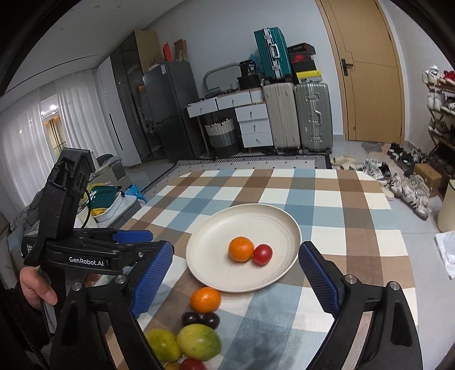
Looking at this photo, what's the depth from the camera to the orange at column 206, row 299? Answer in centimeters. It's about 19.6 cm away.
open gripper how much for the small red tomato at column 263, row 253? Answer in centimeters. 2.9 cm
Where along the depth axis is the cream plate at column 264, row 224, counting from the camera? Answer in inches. I'd estimate 13.3 in.
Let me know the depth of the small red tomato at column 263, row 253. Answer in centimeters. About 25.2 cm.
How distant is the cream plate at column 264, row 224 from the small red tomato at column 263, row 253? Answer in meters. Just about 0.092 m.
